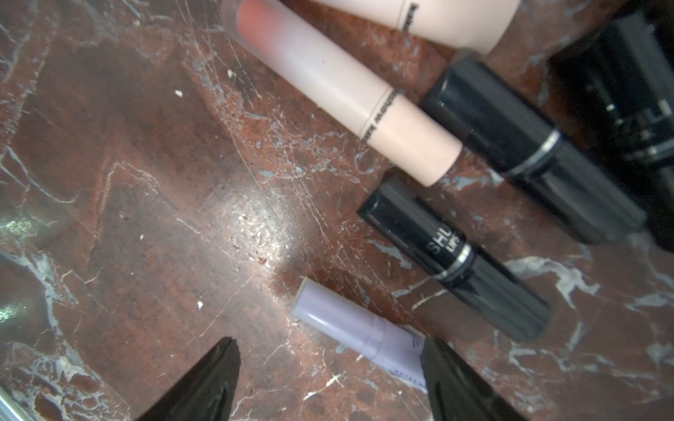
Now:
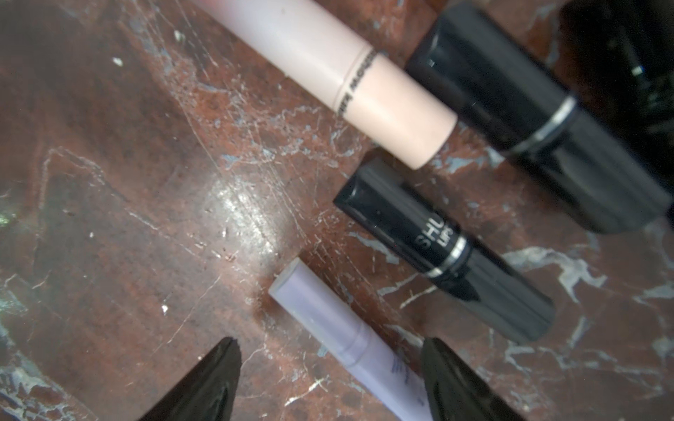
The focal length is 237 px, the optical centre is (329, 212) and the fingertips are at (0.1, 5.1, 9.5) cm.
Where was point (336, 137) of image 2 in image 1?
[359, 157]
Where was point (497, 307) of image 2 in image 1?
[499, 308]
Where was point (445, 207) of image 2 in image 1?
[453, 219]
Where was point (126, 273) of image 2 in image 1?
[168, 271]
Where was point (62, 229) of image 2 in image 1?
[117, 231]
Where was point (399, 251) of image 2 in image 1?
[412, 256]
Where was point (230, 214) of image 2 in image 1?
[264, 221]
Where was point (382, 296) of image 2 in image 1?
[396, 298]
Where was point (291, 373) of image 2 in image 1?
[311, 368]
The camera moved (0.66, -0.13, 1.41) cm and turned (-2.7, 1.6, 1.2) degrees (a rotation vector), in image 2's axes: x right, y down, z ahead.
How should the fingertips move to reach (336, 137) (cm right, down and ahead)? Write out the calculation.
Match in image 1: (359, 157)
Lens distortion: small
Corrected for the turn = (359, 157) rotated by (2.7, -1.6, -1.2) degrees = (351, 145)
Disparity in x = 351 - 336 = 15 px
Pixels from centre = 351 - 329 = 22 px
Depth = (focal length × move right - pixels from centre × move ahead) / disparity = (237 × 0.66 - 22 × 1.41) / 15 = (156.42 - 31.02) / 15 = 125.4 / 15 = 8.4 cm
Right of the camera = (x - centre x) × depth / focal length = (336 - 329) × 8.4 / 237 = 0.2 cm
Down from the camera = (y - centre y) × depth / focal length = (137 - 212) × 8.4 / 237 = -2.7 cm
From the fingertips = (right, down, depth) - fingertips = (0.2, -2.7, 8.4) - (0.1, 5.1, 9.5) = (0.1, -7.8, -1.1) cm
Between the fingers? no
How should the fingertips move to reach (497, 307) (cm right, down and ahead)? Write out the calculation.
Match in image 1: (499, 308)
Lens distortion: small
Corrected for the turn = (499, 308) rotated by (2.7, -1.6, -1.2) degrees = (488, 290)
Disparity in y = 290 - 307 = -17 px
Pixels from centre = 290 - 212 = 78 px
Depth = (focal length × move down - pixels from centre × move ahead) / disparity = (237 × (-0.13) - 78 × 1.41) / (-17) = (-30.81 - 109.98) / (-17) = -140.79 / (-17) = 8.3 cm
Right of the camera ≈ 5.9 cm
Down from the camera ≈ 3.1 cm
From the fingertips = (right, down, depth) - fingertips = (5.9, 3.1, 8.3) - (0.1, 5.1, 9.5) = (5.8, -2.0, -1.2) cm
Between the fingers? no
